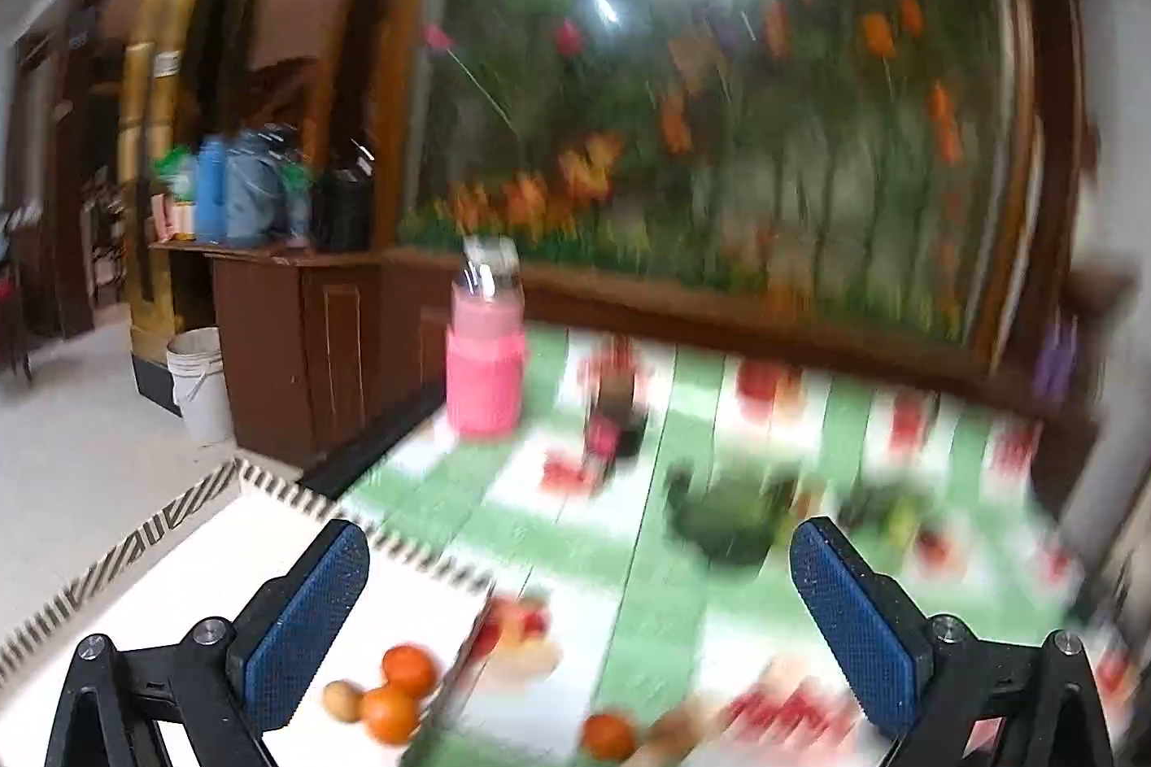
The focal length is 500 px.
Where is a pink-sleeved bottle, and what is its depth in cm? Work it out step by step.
Location: (487, 336)
Edges: (486, 240), (486, 435)
Apparent size = 435 − 240 = 195 px
Physical size ≈ 18.9 cm
Distance = focal length × physical size / apparent size = 500 × 18.9 / 195 = 48.5 cm
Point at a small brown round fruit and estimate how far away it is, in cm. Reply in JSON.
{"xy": [609, 739], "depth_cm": 20.2}
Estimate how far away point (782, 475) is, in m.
0.45
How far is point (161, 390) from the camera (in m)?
1.59
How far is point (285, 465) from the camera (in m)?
1.50
